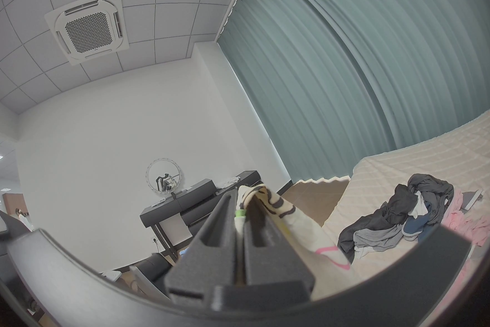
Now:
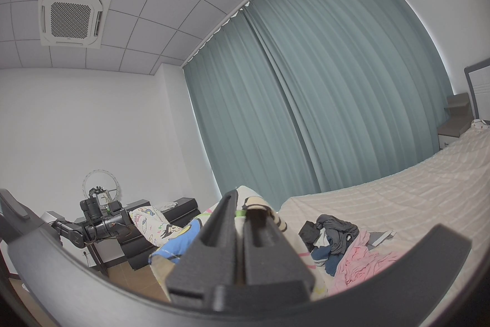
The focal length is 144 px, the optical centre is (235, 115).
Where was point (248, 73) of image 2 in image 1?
[290, 24]
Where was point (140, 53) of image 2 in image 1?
[171, 40]
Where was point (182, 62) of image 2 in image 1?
[214, 35]
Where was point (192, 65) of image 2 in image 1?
[225, 36]
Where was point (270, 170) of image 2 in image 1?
[335, 130]
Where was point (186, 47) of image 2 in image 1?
[214, 19]
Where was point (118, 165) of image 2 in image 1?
[176, 151]
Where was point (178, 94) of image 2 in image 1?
[219, 68]
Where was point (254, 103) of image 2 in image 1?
[304, 56]
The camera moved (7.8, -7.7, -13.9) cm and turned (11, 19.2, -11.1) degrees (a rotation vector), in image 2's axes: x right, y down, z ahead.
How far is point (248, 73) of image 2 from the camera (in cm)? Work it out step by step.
Match in image 1: (290, 24)
Lens distortion: too large to triangulate
Estimated depth: about 181.8 cm
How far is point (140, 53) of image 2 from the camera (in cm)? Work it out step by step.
Match in image 1: (171, 40)
Lens distortion: too large to triangulate
Estimated depth: about 200.7 cm
